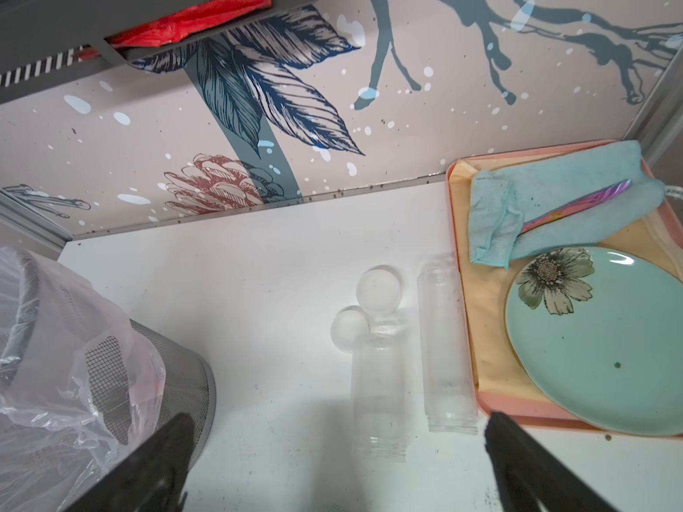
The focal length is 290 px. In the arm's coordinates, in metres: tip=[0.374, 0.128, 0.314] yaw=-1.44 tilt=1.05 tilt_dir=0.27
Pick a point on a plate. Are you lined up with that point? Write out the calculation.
Plate: at (621, 340)
Where the gripper would land if lowered straight down: (399, 452)
Error right in the image ≈ 0.257 m
Error up in the image ≈ 0.100 m
Image right, in the arm's axes = (cos(yaw), sin(yaw)) = (cos(-1.44), sin(-1.44)) = (0.130, -0.991)
Image up, in the arm's axes = (-sin(yaw), cos(yaw)) = (0.991, 0.130)
Move = error right × image right + error up × image up = 0.257 × (0.130, -0.991) + 0.100 × (0.991, 0.130) = (0.133, -0.242) m
Goal = tip + move = (0.374, 0.128) + (0.133, -0.242) = (0.507, -0.114) m
Distance to move = √(0.133² + (-0.242)²) = 0.276 m
Lined up (within 0.02 m)? 0.276 ≥ 0.02, so no
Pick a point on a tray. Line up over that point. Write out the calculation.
Tray: at (531, 409)
Where the gripper would land if lowered straight down: (399, 452)
Error right in the image ≈ 0.149 m
Error up in the image ≈ 0.038 m
Image right, in the arm's axes = (cos(yaw), sin(yaw)) = (cos(-1.44), sin(-1.44)) = (0.130, -0.991)
Image up, in the arm's axes = (-sin(yaw), cos(yaw)) = (0.991, 0.130)
Move = error right × image right + error up × image up = 0.149 × (0.130, -0.991) + 0.038 × (0.991, 0.130) = (0.057, -0.143) m
Goal = tip + move = (0.374, 0.128) + (0.057, -0.143) = (0.431, -0.015) m
Distance to move = √(0.057² + (-0.143)²) = 0.154 m
Lined up before moving (within 0.02 m)? 0.154 ≥ 0.02, so no
